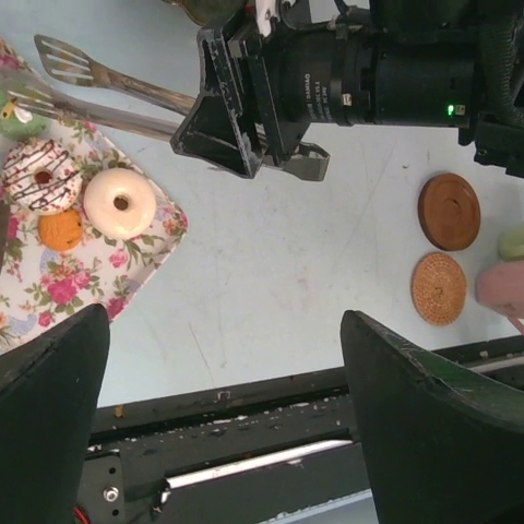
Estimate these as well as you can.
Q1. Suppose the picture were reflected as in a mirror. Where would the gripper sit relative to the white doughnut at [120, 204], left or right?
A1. left

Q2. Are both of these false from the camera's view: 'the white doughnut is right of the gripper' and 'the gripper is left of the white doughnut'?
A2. yes

